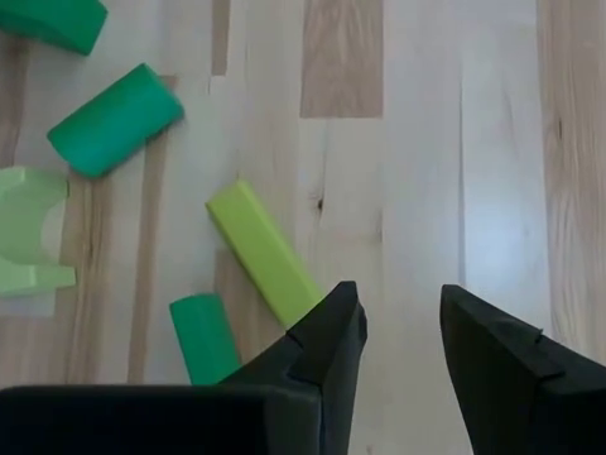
1. Keeping the camera still, which direction would the short green block at (15, 194) have to move to be centred left-to-right in the image? Answer left or right.
right
2. Is moving the gripper left a move toward the green cylinder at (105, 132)?
Yes
3. Would the fingers be to the left of the lime bar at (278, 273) in this picture?
No
